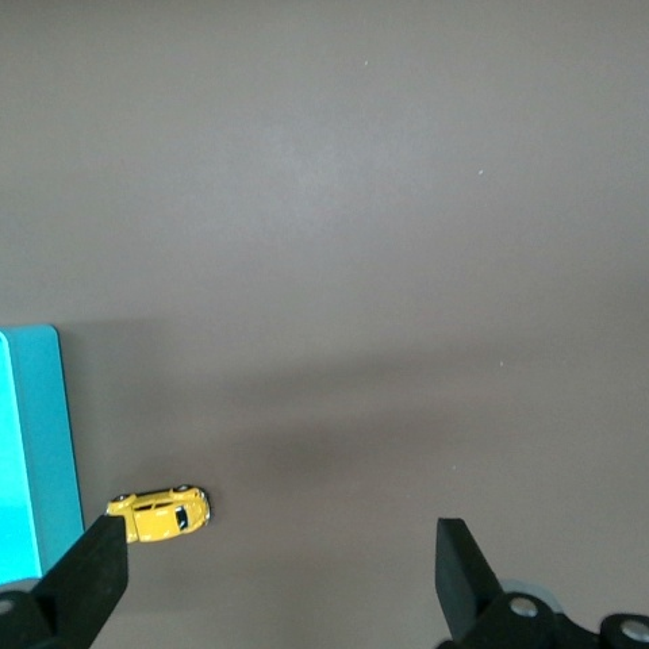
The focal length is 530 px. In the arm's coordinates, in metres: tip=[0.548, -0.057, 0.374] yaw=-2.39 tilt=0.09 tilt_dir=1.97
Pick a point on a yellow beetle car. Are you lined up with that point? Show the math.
Yellow beetle car: at (161, 514)
Where the gripper would land: (318, 329)
Gap right in the picture: about -0.162 m
Gap up in the picture: about -0.181 m
Picture right, in the arm's axes = (cos(yaw), sin(yaw)) = (cos(-2.39), sin(-2.39)) = (-0.731, -0.683)
Picture up, in the arm's axes = (-sin(yaw), cos(yaw)) = (0.683, -0.731)
Move = gap right * picture right + gap up * picture up = -0.162 * (-0.731, -0.683) + (-0.181) * (0.683, -0.731) = (-0.005, 0.243) m
Target = tip + move = (0.548, -0.057) + (-0.005, 0.243) = (0.543, 0.186) m
Length of the move = sqrt((-0.005)^2 + 0.243^2) = 0.243 m
Lined up (within 0.02 m)? 0.243 >= 0.02, so no
